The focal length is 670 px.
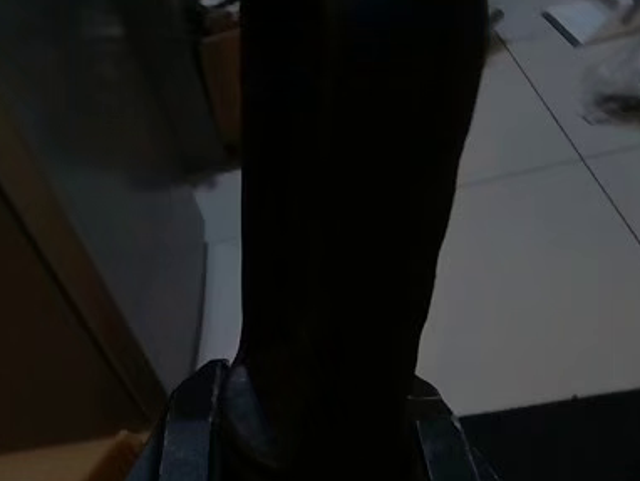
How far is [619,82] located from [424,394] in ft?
4.585

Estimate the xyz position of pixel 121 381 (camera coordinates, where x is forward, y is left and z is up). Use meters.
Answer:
(0.785, 0.242, -0.172)

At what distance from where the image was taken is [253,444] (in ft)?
0.235

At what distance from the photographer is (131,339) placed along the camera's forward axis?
0.755 metres

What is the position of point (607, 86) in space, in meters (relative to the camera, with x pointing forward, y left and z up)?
(1.345, -0.542, 0.289)

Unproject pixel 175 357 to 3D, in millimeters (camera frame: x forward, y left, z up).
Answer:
(851, 189, -154)

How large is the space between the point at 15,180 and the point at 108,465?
0.308m

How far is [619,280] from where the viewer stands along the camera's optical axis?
885 mm

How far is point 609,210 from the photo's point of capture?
98.7 centimetres

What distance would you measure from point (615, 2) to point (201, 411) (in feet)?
5.576

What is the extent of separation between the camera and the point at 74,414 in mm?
816

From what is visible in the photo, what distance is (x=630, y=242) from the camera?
928mm

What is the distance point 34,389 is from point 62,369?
0.184 feet

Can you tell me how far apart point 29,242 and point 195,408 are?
0.681 metres

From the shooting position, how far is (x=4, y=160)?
0.651 m

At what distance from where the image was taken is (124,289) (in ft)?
2.510

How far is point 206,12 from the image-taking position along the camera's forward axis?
56.04 inches

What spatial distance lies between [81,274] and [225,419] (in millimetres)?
680
